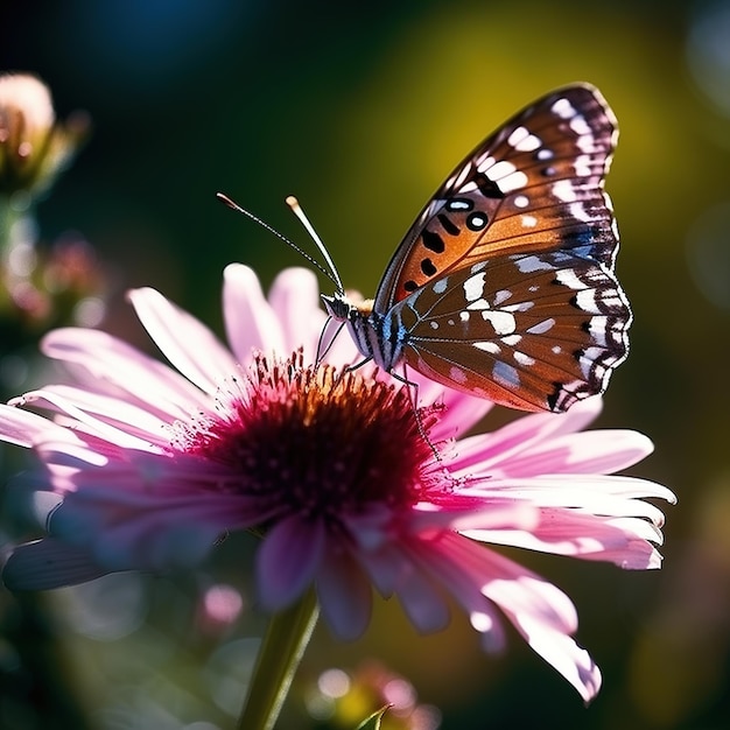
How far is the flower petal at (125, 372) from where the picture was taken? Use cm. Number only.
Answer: 19.3
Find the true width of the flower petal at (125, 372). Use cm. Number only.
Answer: 0.6
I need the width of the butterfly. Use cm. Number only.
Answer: 3.7
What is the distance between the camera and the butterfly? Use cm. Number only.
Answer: 19.7
